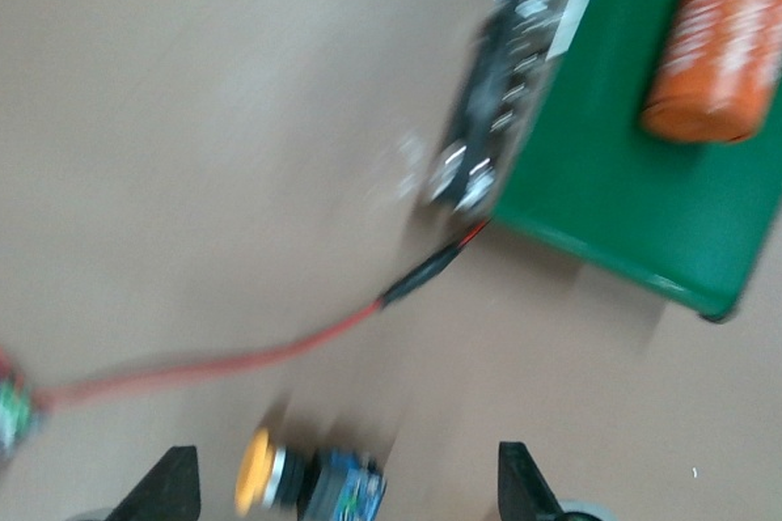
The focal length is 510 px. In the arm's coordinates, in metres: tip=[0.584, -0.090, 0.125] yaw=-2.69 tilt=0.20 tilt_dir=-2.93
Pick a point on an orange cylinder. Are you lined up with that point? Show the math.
Orange cylinder: pixel (730, 42)
Spot straight below the gripper: (322, 340)
Offset right in the image ≈ 0.178 m
Offset up in the image ≈ 0.148 m
Image right, in the arm's axes = (cos(yaw), sin(yaw)) = (cos(-2.69), sin(-2.69)) = (-0.900, -0.436)
Image up, in the arm's axes = (-sin(yaw), cos(yaw)) = (0.436, -0.900)
Move = offset right × image right + offset up × image up = 0.178 × (-0.900, -0.436) + 0.148 × (0.436, -0.900) = (-0.096, -0.211) m
New position = tip + move = (0.584, -0.090) + (-0.096, -0.211) = (0.488, -0.301) m
Distance to move = √((-0.096)² + (-0.211)²) = 0.232 m
Lined up (within 0.02 m)? 0.232 ≥ 0.02, so no
